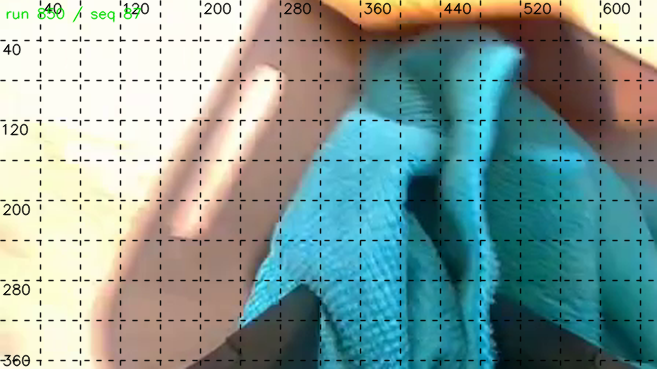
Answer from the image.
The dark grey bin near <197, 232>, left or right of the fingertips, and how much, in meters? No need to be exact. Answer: left: 0.08
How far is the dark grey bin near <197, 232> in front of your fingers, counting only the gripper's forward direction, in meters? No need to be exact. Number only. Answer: 0.10
